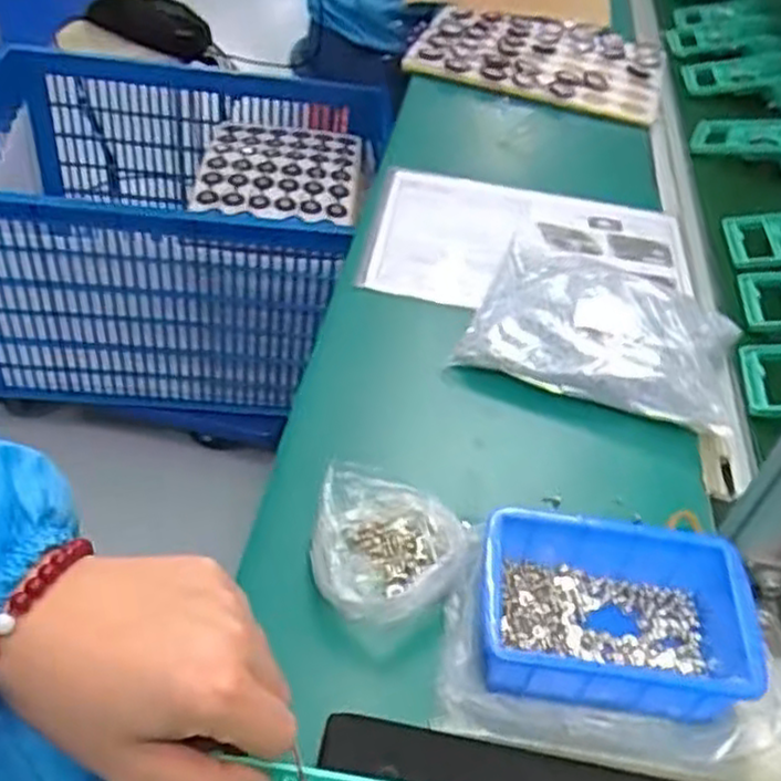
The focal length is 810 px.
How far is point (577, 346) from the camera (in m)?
0.646
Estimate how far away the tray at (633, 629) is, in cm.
46.2
